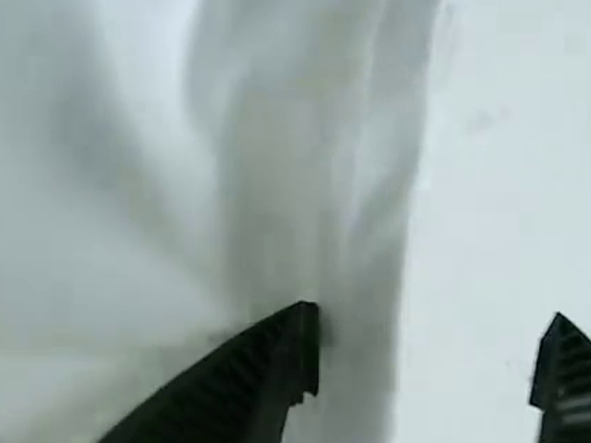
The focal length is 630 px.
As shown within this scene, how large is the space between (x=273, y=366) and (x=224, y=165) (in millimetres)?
73

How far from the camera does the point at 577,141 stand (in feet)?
0.923

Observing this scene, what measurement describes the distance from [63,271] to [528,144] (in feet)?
0.651

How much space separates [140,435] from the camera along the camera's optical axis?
0.095m

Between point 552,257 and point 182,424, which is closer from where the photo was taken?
point 182,424

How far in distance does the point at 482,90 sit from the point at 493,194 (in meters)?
0.045

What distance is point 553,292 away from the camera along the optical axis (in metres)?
0.275

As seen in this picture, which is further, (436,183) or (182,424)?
(436,183)

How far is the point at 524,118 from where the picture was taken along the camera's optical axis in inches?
10.65

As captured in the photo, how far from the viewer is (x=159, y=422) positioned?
0.321ft

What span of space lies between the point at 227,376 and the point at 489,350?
0.181 metres

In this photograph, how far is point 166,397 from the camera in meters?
0.103

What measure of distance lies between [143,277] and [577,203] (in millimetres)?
205

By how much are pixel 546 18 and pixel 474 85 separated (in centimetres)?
5.2

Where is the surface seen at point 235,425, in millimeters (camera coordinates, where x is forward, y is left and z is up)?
(97, 9, -31)

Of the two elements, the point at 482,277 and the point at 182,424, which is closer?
the point at 182,424

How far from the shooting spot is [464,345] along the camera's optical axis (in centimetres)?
25.7

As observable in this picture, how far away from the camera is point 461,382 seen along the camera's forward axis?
25.5cm

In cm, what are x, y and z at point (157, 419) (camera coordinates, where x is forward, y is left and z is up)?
(9.8, 2.1, -3.0)

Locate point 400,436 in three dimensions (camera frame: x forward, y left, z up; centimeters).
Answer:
(24.4, -4.1, -8.5)

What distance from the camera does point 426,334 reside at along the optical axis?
250 mm
